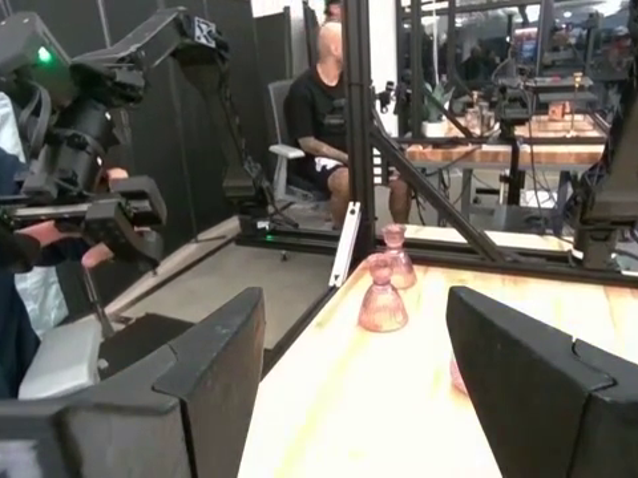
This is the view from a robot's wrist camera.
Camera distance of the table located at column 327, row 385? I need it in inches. 18.5 in
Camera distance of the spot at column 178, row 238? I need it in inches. 120.4 in
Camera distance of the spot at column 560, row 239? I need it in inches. 29.4 in
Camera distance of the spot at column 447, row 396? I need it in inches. 17.3 in
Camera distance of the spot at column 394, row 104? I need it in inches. 80.3 in
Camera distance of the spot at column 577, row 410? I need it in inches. 2.4 in
